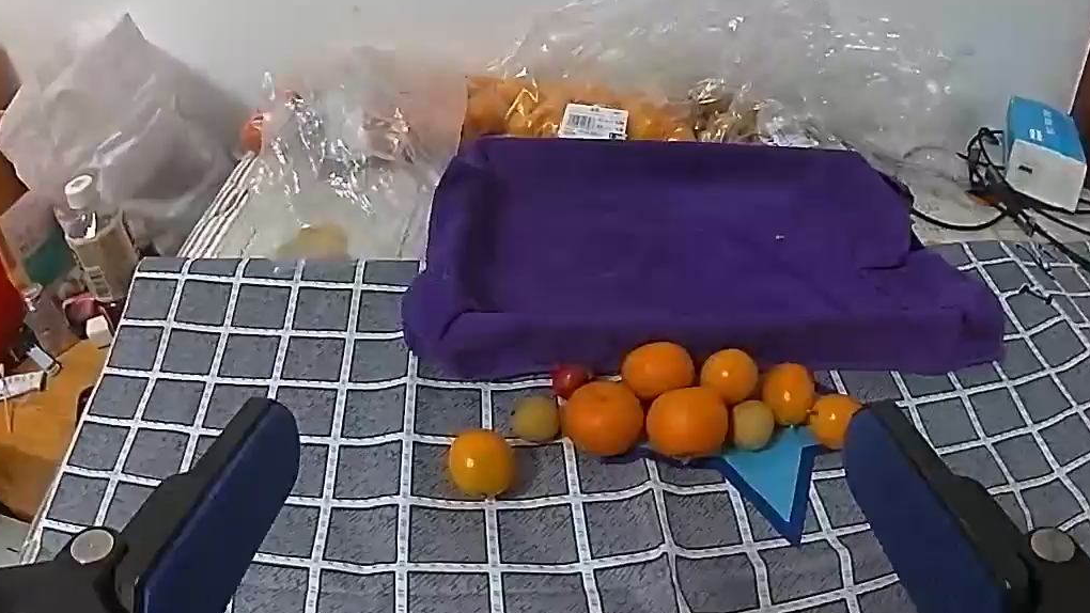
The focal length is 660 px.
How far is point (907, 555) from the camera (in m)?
0.079
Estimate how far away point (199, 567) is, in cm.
6.7
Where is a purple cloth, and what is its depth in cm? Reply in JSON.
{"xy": [562, 249], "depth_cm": 45.7}
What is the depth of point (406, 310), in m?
0.351
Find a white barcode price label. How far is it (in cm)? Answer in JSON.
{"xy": [586, 124], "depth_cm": 56.4}
